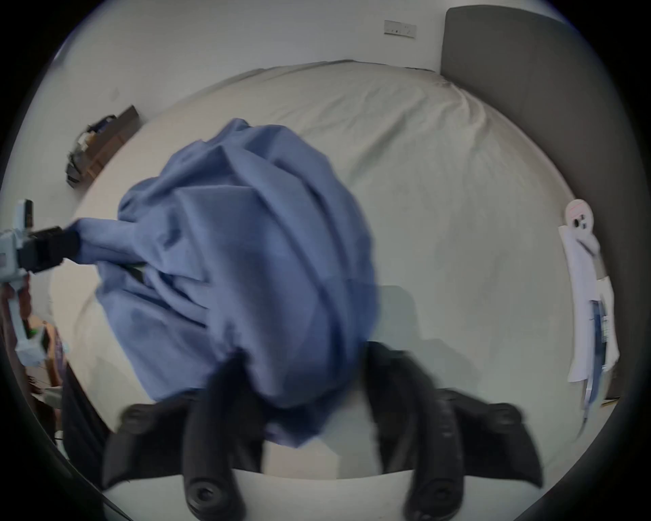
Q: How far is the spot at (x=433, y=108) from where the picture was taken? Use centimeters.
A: 28.9 cm.
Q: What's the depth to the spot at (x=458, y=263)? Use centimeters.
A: 13.3 cm.
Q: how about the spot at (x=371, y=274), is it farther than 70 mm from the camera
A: Yep.
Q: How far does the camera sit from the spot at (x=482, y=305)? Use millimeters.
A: 115 mm.
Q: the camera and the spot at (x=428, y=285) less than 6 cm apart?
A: Nope.
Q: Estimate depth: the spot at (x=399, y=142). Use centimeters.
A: 21.0 cm.
